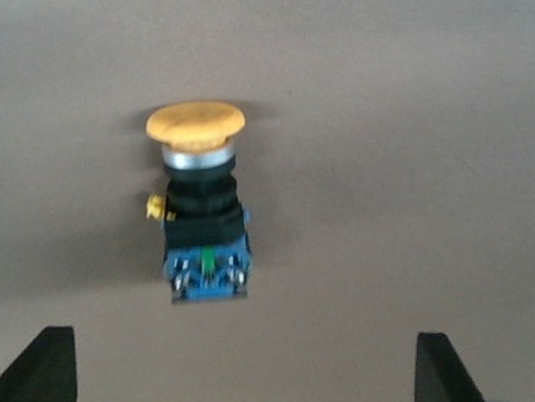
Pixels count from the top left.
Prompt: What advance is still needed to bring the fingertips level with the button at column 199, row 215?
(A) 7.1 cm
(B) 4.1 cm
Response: A

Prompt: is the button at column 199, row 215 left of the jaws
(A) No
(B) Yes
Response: B

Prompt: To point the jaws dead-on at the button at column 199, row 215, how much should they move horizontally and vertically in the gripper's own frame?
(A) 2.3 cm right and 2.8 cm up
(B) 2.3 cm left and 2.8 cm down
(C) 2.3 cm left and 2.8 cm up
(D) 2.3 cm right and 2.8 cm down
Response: C

